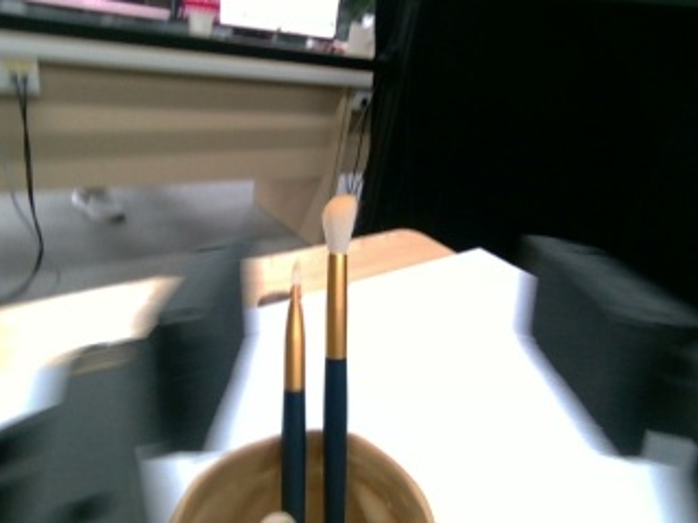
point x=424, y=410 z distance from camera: 29.2 cm.
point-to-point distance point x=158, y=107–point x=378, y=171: 69.9 cm.
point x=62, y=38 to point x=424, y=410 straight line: 103.0 cm.
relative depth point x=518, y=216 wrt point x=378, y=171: -36.7 cm.
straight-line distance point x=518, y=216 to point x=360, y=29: 124.5 cm.
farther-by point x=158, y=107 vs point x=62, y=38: 47.0 cm.
